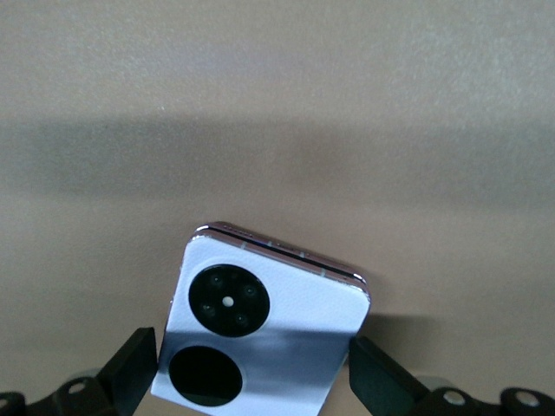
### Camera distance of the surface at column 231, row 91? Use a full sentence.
The range from the camera to the surface at column 231, row 91 is 127 millimetres.

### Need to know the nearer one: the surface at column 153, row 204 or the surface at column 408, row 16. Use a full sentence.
Comparing the surface at column 153, row 204 with the surface at column 408, row 16, the nearer to the camera is the surface at column 408, row 16.

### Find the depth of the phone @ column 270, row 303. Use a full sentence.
In camera coordinates, the phone @ column 270, row 303 has a depth of 131 millimetres.

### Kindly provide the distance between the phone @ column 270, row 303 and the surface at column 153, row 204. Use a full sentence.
A straight line from the phone @ column 270, row 303 to the surface at column 153, row 204 would be 65 millimetres long.

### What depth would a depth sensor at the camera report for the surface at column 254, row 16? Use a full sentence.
Measured from the camera, the surface at column 254, row 16 is 119 millimetres away.

